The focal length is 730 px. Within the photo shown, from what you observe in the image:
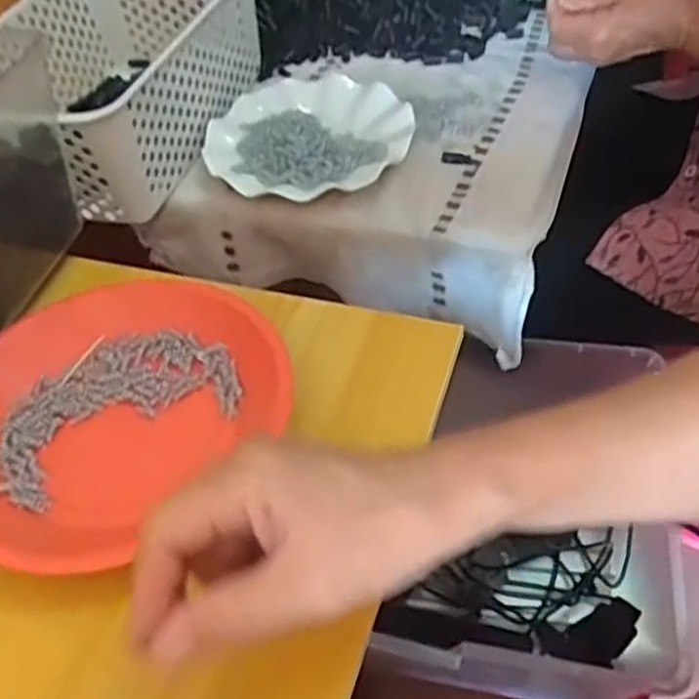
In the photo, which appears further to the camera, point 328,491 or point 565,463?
point 565,463

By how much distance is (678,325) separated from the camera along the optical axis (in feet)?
2.160

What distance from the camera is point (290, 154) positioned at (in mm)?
624

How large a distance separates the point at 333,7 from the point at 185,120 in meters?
0.267

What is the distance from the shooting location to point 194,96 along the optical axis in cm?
64.3

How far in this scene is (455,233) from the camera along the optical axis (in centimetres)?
56.3

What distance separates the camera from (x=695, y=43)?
592 mm

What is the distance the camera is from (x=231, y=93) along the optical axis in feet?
2.313

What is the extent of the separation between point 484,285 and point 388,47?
0.340 meters

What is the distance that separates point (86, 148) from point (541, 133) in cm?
38.2

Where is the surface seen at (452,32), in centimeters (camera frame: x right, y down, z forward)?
(11.1, -34.2, 78.7)

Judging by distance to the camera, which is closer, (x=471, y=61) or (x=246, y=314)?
(x=246, y=314)

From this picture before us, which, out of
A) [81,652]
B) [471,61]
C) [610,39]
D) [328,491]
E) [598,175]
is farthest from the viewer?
[598,175]

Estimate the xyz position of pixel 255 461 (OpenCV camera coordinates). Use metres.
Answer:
(-0.035, 0.041, 0.268)

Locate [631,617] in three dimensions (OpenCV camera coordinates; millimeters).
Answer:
(220, 209, 569)

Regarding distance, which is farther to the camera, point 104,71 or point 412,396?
point 104,71

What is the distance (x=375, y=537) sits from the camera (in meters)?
0.262

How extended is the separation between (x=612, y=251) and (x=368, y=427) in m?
0.325

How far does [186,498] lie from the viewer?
26.7 centimetres

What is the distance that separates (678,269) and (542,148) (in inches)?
6.32

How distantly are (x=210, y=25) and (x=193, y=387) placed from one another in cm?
37.7

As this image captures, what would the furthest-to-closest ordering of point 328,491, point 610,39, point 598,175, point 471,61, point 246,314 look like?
1. point 598,175
2. point 471,61
3. point 610,39
4. point 246,314
5. point 328,491

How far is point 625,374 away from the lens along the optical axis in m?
0.651
